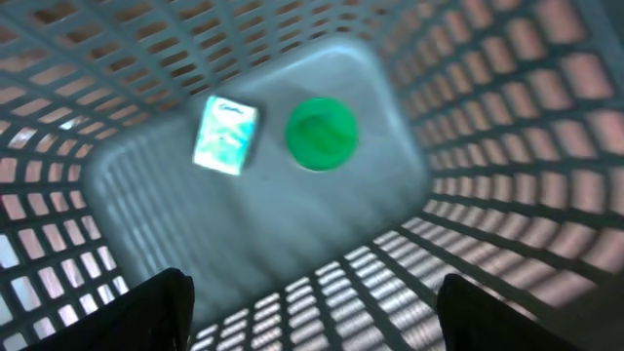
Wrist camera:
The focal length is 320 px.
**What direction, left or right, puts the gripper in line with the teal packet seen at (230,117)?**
Left

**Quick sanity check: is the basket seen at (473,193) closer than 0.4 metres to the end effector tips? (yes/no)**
Yes

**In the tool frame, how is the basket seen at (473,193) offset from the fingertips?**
Right: 0.153 metres, down: 0.075 metres, forward: 0.193 metres

